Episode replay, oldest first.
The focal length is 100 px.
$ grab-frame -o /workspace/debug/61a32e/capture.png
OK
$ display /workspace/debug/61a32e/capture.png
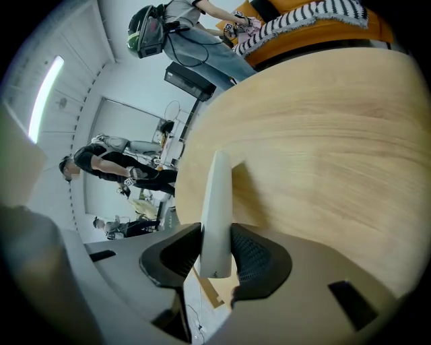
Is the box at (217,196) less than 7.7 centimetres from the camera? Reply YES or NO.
NO.
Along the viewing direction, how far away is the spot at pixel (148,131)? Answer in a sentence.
The range from the camera to the spot at pixel (148,131) is 227.2 centimetres.
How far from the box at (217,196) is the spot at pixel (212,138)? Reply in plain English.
Straight-line distance, the spot at pixel (212,138) to the box at (217,196): 21.3 centimetres.
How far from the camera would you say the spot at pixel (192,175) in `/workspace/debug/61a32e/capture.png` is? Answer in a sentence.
The estimated depth of the spot at pixel (192,175) in `/workspace/debug/61a32e/capture.png` from the camera is 32.9 centimetres.
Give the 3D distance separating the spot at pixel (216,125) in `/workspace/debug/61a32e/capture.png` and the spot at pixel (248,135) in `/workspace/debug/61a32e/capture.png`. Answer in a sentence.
The actual distance between the spot at pixel (216,125) in `/workspace/debug/61a32e/capture.png` and the spot at pixel (248,135) in `/workspace/debug/61a32e/capture.png` is close to 14.5 centimetres.
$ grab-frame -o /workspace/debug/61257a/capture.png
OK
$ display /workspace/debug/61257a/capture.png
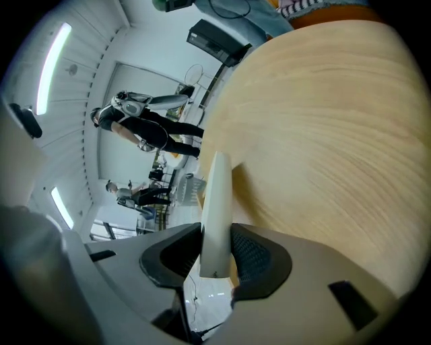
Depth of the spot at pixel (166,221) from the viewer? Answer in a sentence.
The range from the camera to the spot at pixel (166,221) is 289.2 centimetres.
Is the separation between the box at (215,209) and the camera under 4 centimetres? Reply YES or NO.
NO.
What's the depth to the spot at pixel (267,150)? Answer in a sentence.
In this image, the depth of the spot at pixel (267,150) is roughly 13.4 centimetres.
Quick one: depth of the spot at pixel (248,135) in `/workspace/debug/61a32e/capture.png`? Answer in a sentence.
Seen from the camera, the spot at pixel (248,135) in `/workspace/debug/61a32e/capture.png` lies at a depth of 17.1 centimetres.
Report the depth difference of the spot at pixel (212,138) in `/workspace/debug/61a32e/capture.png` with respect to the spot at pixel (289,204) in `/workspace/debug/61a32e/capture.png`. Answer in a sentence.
Subtracting the depth of the spot at pixel (289,204) in `/workspace/debug/61a32e/capture.png` from that of the spot at pixel (212,138) in `/workspace/debug/61a32e/capture.png` gives 18.4 centimetres.
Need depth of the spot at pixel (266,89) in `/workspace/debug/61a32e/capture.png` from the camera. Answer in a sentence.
The camera depth at the spot at pixel (266,89) in `/workspace/debug/61a32e/capture.png` is 15.3 centimetres.
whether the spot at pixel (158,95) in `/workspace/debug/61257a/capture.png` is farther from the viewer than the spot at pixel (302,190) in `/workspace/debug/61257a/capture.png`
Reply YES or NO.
YES.
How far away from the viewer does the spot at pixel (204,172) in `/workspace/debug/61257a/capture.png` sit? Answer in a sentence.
Along the camera's viewing axis, the spot at pixel (204,172) in `/workspace/debug/61257a/capture.png` is 28.9 centimetres out.
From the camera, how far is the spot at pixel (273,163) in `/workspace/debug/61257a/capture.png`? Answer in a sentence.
The spot at pixel (273,163) in `/workspace/debug/61257a/capture.png` appears at a camera distance of 12.3 centimetres.
